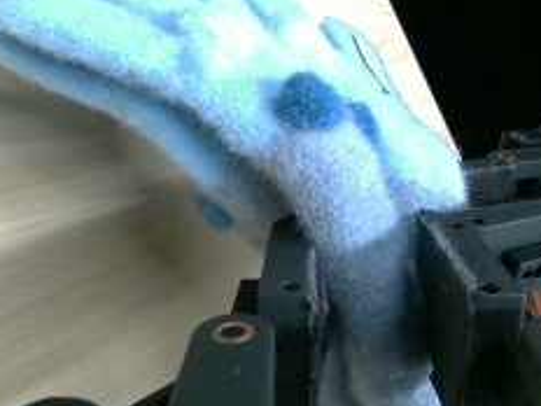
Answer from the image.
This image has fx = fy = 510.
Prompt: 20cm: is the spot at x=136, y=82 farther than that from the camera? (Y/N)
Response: N.

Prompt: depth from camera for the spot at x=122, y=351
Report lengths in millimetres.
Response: About 123mm.

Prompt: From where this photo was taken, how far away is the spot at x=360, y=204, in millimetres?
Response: About 95mm.

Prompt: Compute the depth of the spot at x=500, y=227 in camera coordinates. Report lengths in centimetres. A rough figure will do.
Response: About 10cm.

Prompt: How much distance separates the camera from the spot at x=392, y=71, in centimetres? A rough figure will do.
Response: About 36cm.

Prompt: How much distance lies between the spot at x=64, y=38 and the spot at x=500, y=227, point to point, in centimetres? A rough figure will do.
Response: About 9cm.

